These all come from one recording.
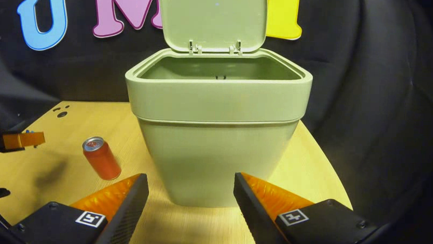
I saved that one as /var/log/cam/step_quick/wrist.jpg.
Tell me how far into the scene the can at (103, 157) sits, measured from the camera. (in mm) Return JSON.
{"result_mm": 295}

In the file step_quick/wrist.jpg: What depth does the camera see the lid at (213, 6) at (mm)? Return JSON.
{"result_mm": 237}

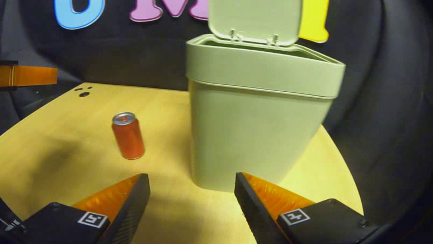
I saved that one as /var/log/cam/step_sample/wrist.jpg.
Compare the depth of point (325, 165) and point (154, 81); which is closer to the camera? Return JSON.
{"result": "point (325, 165)"}

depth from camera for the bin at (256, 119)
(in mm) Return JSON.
{"result_mm": 201}

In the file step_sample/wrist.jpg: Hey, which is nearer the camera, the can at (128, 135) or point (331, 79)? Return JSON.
{"result": "point (331, 79)"}

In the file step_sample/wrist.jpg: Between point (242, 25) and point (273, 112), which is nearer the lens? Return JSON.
{"result": "point (273, 112)"}

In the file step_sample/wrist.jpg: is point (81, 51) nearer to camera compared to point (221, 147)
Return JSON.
{"result": false}

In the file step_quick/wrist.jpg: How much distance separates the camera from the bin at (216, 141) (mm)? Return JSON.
{"result_mm": 173}

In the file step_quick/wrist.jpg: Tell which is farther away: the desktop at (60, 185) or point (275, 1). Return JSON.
{"result": "point (275, 1)"}

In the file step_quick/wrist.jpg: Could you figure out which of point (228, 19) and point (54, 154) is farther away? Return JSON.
{"result": "point (54, 154)"}

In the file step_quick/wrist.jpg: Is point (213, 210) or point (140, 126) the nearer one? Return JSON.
{"result": "point (140, 126)"}

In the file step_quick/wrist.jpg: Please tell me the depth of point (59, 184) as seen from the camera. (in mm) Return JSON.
{"result_mm": 284}

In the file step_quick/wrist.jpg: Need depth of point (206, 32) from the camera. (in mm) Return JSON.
{"result_mm": 272}

